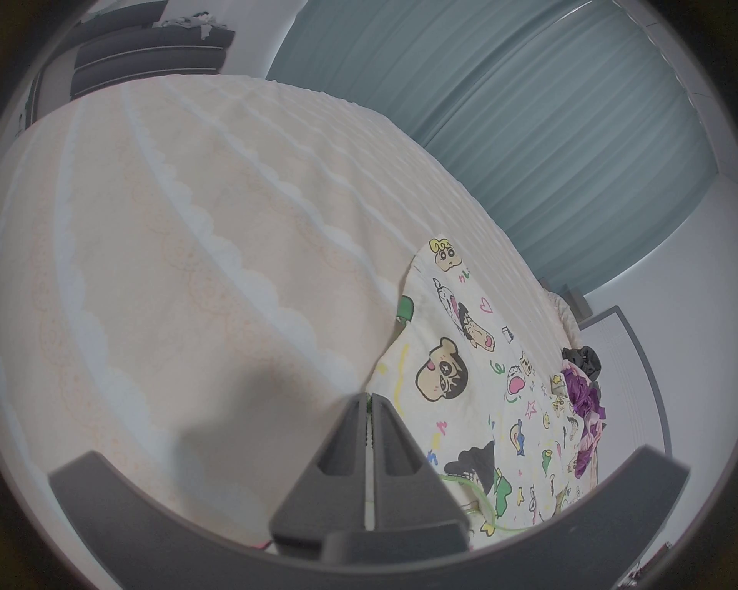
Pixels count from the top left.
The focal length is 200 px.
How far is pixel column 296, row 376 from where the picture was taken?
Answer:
0.084m
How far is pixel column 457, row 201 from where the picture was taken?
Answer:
0.521m
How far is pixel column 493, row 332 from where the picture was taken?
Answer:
0.205m
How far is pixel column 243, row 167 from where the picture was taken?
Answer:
0.127m
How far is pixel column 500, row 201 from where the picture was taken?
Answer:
1.092m
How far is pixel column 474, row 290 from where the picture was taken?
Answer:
0.226m
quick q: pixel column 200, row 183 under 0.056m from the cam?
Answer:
nope
